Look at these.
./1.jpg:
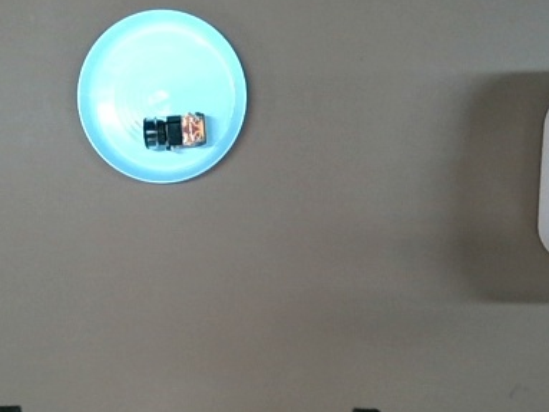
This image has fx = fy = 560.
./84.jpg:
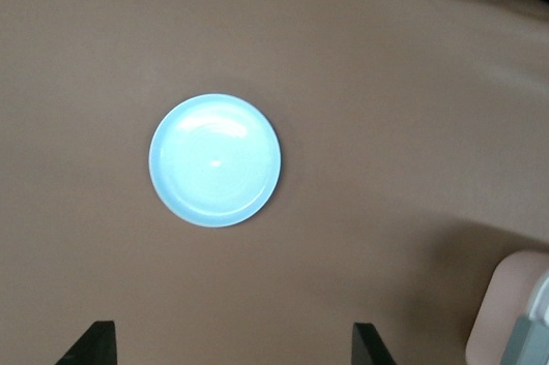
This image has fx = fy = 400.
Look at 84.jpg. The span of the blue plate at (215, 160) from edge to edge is 18.6 cm.
